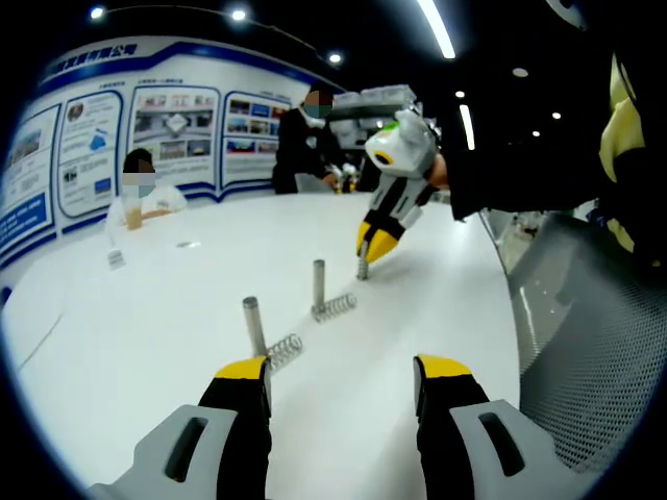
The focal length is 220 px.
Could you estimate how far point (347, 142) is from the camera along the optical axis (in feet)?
8.298

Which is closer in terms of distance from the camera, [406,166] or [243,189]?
[406,166]

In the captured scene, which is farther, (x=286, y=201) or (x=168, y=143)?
(x=168, y=143)

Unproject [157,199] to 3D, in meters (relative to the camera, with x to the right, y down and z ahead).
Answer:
(-1.016, -0.317, 0.910)

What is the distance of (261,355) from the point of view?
16.1cm

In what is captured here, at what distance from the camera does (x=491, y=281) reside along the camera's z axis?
1.048 ft

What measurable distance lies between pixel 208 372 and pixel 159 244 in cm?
43.6

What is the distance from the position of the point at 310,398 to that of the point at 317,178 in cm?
142.0

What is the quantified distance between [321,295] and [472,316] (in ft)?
0.615

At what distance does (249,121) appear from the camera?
78.18 inches

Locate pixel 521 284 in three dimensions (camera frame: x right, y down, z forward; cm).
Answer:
(33.5, 5.4, 29.8)

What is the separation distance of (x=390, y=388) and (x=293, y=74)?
3.219 meters

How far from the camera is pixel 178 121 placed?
1.360 m

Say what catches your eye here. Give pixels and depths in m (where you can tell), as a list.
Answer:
- spring [283,349]: 0.178 m
- mesh chair [585,343]

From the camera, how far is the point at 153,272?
0.915 ft

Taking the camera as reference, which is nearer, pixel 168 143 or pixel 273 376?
pixel 273 376

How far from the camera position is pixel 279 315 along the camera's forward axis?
22.6 cm

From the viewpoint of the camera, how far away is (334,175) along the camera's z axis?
4.447ft
